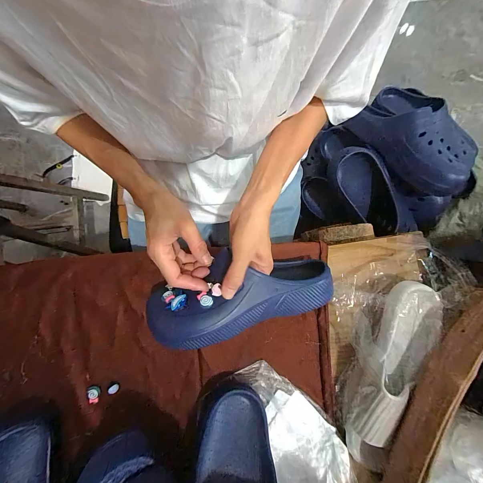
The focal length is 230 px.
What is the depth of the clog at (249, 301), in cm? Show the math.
Opposite edges: (147, 326), (327, 264)
True size ≈ 25.7 cm
Apparent size = √((327 − 147)² + (326 − 264)²) = 190 px
Depth = focal length × true size ÷ apparent size = 230 × 25.7 ÷ 190 = 31.1 cm
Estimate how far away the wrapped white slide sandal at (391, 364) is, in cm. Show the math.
Opposite edges: (424, 284), (349, 452)
True size ≈ 26.5 cm
Apparent size = √((424 − 349)² + (452 − 284)²) = 184 px
Depth = focal length × true size ÷ apparent size = 230 × 26.5 ÷ 184 = 33.1 cm
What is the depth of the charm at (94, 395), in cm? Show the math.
Opposite edges: (93, 385), (93, 404)
True size ≈ 2.9 cm
Apparent size = 404 − 385 = 19 px
Depth = focal length × true size ÷ apparent size = 230 × 2.9 ÷ 19 = 35.1 cm
